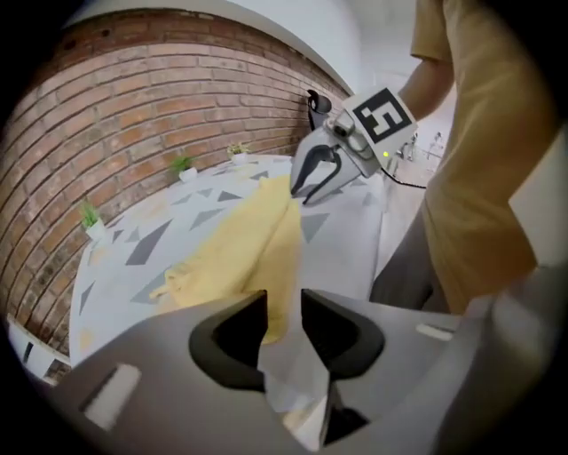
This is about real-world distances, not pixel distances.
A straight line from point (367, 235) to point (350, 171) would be 9.5 cm long.
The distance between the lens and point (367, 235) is 17.1 cm.
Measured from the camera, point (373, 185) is 29.5 cm away.
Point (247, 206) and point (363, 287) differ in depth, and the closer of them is point (363, 287).
